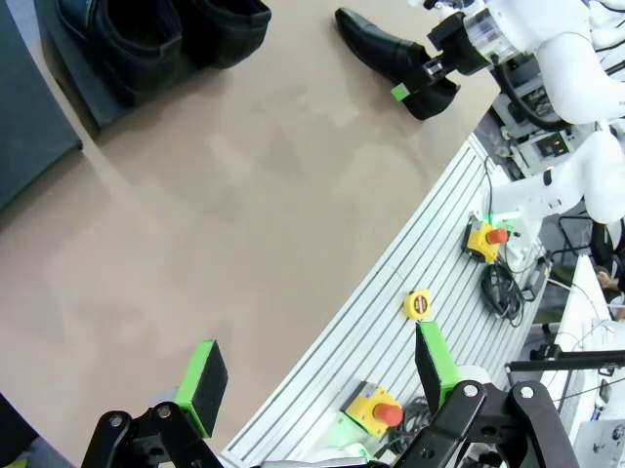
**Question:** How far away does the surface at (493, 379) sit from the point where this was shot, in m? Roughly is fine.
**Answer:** roughly 0.83 meters

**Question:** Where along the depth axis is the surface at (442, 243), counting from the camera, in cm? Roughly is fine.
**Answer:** roughly 80 centimeters

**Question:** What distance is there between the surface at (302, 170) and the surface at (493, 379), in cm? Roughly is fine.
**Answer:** roughly 77 centimeters

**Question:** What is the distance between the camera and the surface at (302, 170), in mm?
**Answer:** roughly 497 millimeters

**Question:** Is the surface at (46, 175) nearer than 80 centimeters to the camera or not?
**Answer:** yes

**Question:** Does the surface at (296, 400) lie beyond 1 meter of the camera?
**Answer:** no

